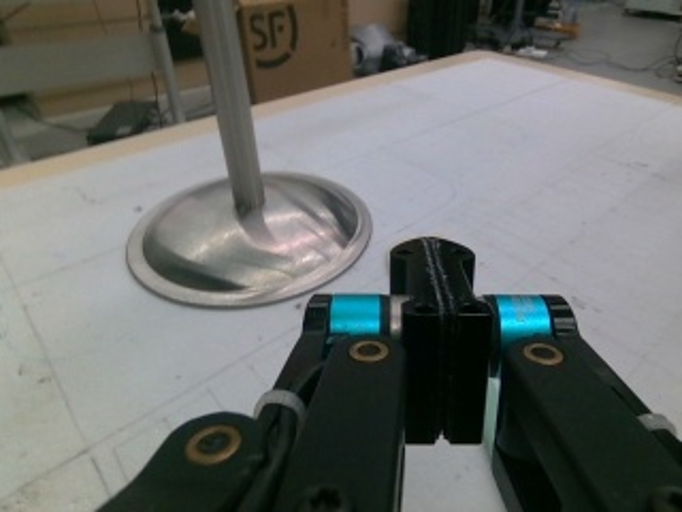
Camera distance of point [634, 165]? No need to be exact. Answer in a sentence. From the look of it, point [634, 165] is 37cm from the camera.
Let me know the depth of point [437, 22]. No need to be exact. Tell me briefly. The camera is separated from point [437, 22] by 297cm.
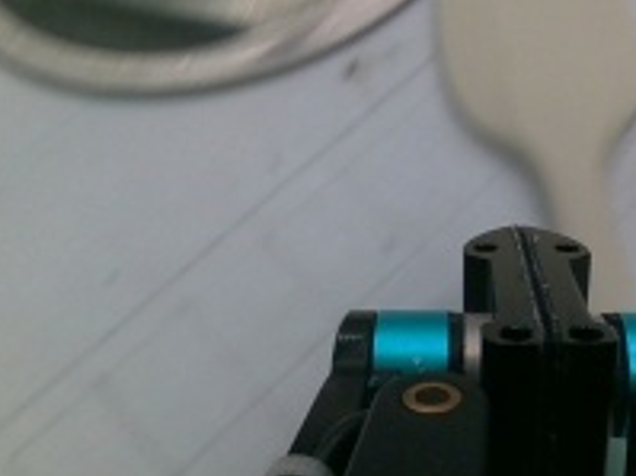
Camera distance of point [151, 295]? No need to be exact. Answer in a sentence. From the look of it, point [151, 295] is 14cm from the camera.
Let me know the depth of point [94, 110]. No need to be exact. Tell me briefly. The camera is separated from point [94, 110] by 17cm.
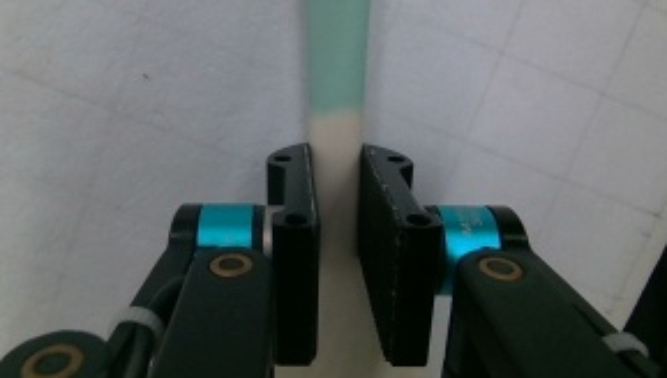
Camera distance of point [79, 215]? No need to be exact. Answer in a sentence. From the look of it, point [79, 215] is 11cm from the camera.
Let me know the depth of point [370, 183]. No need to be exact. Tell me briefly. The camera is separated from point [370, 183] by 9cm.
